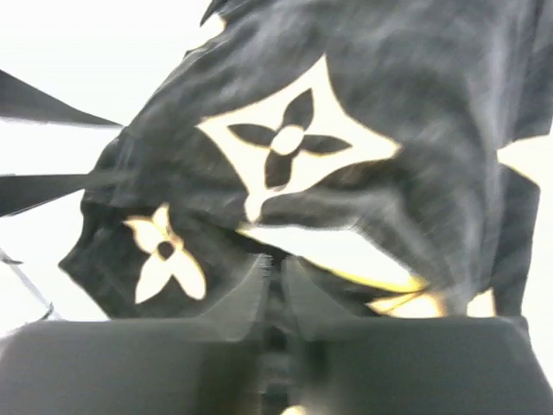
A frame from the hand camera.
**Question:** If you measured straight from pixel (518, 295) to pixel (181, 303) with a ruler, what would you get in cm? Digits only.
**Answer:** 32.3

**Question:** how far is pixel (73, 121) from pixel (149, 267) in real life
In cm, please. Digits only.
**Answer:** 26.5

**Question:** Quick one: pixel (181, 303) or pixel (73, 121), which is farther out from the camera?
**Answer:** pixel (181, 303)

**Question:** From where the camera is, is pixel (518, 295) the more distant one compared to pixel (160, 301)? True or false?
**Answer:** False.

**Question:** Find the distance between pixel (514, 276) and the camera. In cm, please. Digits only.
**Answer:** 27.4

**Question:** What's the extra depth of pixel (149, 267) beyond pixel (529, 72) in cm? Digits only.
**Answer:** 10.8

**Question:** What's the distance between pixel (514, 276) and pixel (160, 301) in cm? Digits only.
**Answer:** 35.5

